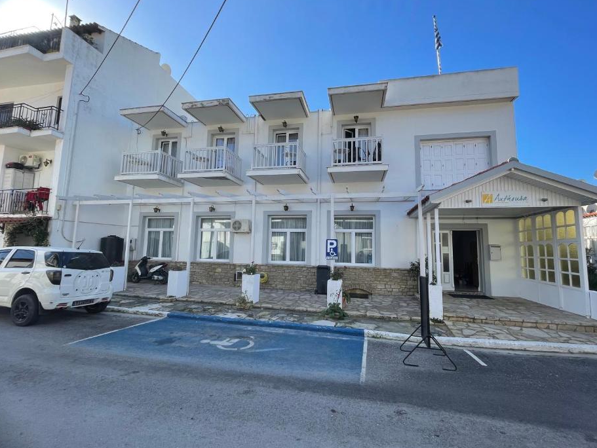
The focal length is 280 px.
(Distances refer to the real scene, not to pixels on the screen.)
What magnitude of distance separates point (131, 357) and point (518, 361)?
6518mm

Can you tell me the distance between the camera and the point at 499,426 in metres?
2.92

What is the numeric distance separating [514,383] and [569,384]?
0.80 metres

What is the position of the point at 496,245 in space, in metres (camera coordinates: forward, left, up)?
(9.75, -7.01, -0.77)

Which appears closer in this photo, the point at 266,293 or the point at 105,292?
the point at 105,292

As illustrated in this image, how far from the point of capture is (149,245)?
13.3m

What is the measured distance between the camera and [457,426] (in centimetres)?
291

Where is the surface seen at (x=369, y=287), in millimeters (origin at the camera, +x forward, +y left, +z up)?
(10328, -2631, -2321)

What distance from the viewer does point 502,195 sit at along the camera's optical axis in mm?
7227

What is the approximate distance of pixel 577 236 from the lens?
6995mm

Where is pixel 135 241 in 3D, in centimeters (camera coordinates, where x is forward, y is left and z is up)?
(1318, 747, -78)

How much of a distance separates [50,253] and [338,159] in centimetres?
883

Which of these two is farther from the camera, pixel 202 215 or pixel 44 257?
pixel 202 215

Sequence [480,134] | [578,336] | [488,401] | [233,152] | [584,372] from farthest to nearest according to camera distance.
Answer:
[233,152], [480,134], [578,336], [584,372], [488,401]

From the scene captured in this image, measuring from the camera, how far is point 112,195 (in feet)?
39.0

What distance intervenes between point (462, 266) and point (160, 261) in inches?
545

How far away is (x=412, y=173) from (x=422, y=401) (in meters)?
8.64

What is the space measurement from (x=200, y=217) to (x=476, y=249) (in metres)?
11.7

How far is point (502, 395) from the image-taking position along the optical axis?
11.7 ft

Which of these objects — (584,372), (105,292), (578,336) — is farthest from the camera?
(105,292)

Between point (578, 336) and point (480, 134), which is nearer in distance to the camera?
point (578, 336)

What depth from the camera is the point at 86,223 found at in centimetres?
1193

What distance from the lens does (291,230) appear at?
11.7 metres
